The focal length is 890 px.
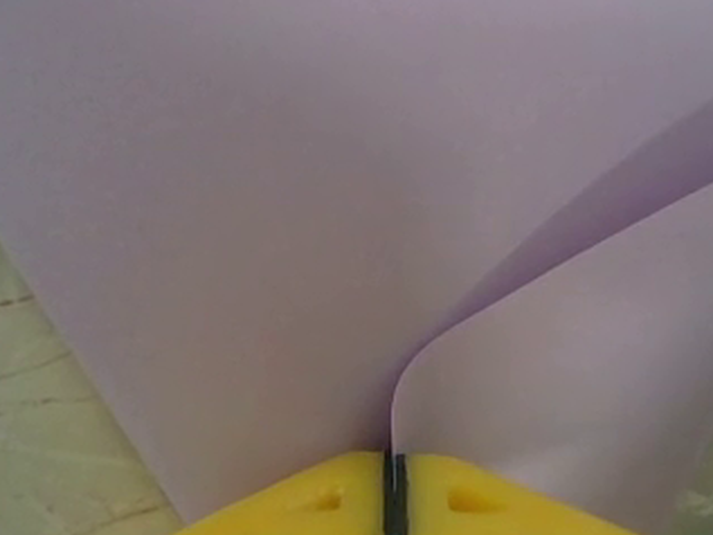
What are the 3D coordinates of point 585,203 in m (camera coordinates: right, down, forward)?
(0.025, -0.007, 0.094)

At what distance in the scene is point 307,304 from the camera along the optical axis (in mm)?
86

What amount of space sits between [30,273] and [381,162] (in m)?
0.032

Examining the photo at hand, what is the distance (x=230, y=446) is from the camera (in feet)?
0.293

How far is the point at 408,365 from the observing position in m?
0.093

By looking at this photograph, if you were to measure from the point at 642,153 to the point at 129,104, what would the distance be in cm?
5.5

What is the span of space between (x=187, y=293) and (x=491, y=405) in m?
0.038

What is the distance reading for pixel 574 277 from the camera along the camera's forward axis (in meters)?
0.097

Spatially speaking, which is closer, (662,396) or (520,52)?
(520,52)

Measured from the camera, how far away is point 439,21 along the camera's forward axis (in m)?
0.079

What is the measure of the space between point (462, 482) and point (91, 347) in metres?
0.036

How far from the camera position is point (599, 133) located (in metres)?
0.091

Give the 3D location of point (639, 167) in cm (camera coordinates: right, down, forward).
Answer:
(3.1, -1.1, 9.5)

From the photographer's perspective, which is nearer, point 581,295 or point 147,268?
point 147,268

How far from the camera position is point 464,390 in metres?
0.097

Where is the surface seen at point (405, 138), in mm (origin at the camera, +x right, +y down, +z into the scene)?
(5, -12, 83)

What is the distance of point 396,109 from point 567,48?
1.9cm

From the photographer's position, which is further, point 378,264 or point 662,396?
point 662,396

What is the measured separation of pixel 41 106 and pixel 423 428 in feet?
0.170

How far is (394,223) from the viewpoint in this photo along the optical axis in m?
0.086

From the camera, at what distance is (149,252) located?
0.078 metres
